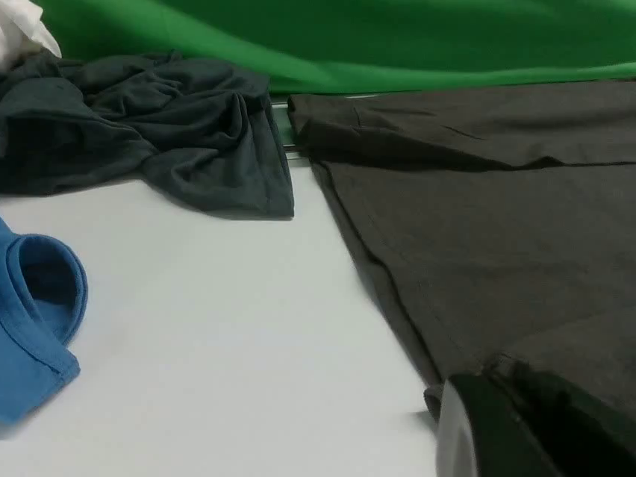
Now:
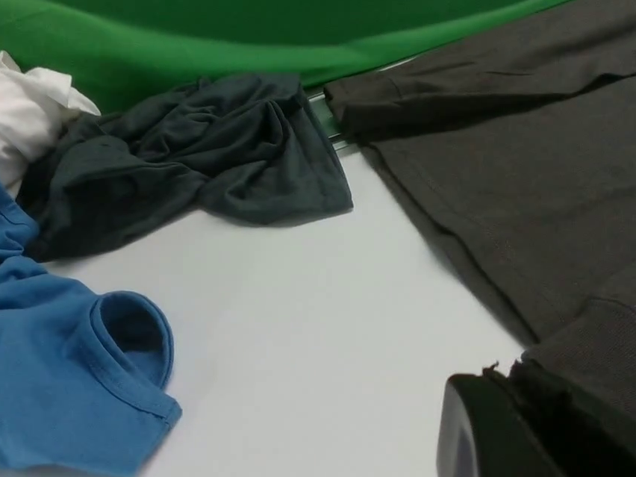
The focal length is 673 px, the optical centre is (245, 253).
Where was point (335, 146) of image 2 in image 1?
[287, 155]
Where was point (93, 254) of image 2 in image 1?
[20, 194]
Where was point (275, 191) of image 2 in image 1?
[220, 181]
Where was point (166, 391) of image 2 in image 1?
[68, 347]
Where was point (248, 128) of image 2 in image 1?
[210, 113]
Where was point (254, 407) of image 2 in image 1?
[155, 383]
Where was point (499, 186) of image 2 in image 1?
[433, 233]
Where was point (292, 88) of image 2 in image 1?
[260, 88]
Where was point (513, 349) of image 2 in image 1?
[417, 385]
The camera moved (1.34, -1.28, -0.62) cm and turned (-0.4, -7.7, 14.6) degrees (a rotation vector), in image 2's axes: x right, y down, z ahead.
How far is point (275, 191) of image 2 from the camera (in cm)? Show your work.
Same point in image 1: (220, 181)
Lens distortion: small
With the camera's turn undone = (220, 181) rotated by (0.4, 7.7, -14.6) degrees = (292, 173)
Disparity in y = 173 - 191 = -18 px
Pixels from centre = 173 - 253 = -80 px
Depth = (focal length * move down - pixels from centre * move ahead) / disparity = (673 * (-1.28) - (-80) * (-0.62)) / (-18) = (-861.44 - 49.6) / (-18) = -911.04 / (-18) = 50.6 cm
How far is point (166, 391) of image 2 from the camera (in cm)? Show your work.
Same point in image 1: (68, 347)
Lens distortion: small
With the camera's turn undone = (68, 347) rotated by (0.4, 7.7, -14.6) degrees = (189, 369)
Disparity in x = 189 - 166 = 23 px
Pixels from centre = 189 - 245 = -56 px
Depth = (focal length * move right - pixels from centre * move ahead) / disparity = (673 * 1.34 - (-56) * (-0.62)) / 23 = (901.82 - 34.72) / 23 = 867.1 / 23 = 37.7 cm
